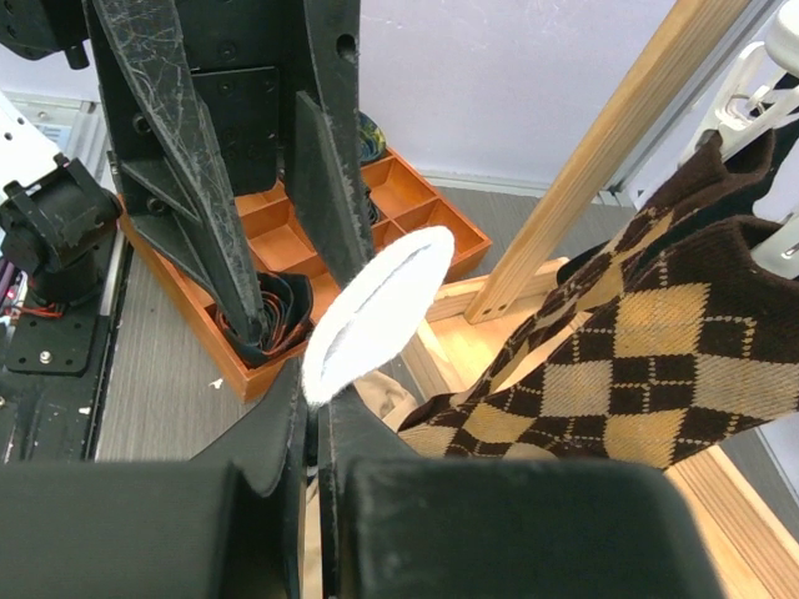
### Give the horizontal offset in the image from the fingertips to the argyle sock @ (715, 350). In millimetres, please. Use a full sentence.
The left/right gap between the gripper fingers and the argyle sock @ (715, 350) measures 155 millimetres to the right.

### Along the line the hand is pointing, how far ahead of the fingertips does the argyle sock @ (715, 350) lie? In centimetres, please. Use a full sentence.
Depth-wise, along the approach, the argyle sock @ (715, 350) lies in front of the fingers by 3.7 centimetres.

